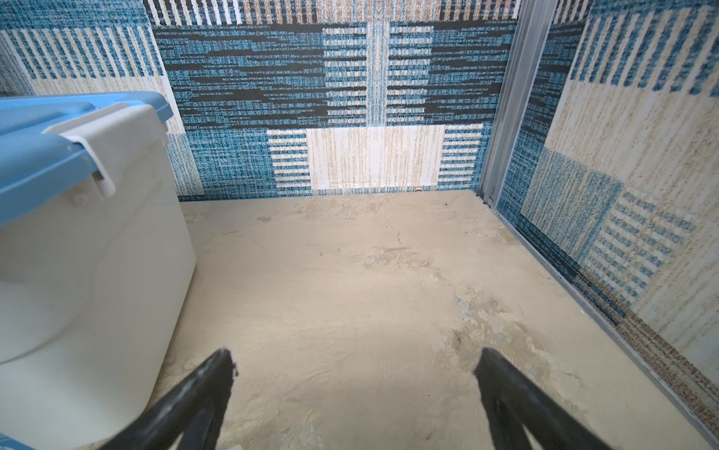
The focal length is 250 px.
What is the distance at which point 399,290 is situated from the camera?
283 millimetres

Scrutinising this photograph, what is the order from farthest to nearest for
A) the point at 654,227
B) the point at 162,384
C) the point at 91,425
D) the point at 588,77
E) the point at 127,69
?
the point at 127,69 → the point at 588,77 → the point at 654,227 → the point at 162,384 → the point at 91,425

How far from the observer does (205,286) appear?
0.291 metres

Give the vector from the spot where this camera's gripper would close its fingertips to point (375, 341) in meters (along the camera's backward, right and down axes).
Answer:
(-0.140, 0.019, 0.053)

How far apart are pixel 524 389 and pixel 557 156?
397mm

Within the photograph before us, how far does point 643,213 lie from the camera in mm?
259

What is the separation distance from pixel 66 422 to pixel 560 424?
0.246 meters

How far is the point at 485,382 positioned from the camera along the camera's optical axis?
9.0cm

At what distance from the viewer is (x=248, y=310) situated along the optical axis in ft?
0.866

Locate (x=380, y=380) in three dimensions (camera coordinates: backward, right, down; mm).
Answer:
(-207, 20, 121)

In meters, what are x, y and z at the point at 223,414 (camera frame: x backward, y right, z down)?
(-0.088, -0.046, 0.063)

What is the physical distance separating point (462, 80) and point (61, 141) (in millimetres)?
481

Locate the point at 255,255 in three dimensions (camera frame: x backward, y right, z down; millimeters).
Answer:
(-334, -131, 42)

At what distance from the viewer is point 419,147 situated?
0.479 meters

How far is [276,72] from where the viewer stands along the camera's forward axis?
41.0 centimetres

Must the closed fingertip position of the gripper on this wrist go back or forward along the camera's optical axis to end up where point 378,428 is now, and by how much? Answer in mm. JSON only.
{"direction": "forward", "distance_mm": 86}

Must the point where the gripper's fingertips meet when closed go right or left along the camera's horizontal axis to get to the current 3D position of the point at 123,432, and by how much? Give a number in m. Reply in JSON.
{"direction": "left", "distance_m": 0.055}

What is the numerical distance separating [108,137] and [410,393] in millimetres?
259

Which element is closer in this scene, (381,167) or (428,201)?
(428,201)

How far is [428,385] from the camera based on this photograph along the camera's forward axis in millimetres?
203

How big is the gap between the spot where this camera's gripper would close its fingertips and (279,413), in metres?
0.137

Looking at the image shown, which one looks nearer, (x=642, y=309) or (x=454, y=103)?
(x=642, y=309)

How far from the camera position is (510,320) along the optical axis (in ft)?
0.820

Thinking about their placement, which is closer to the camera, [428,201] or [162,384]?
[162,384]

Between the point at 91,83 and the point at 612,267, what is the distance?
0.773 m

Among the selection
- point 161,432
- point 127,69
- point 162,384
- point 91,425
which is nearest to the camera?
point 161,432

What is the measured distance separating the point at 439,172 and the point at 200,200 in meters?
0.480
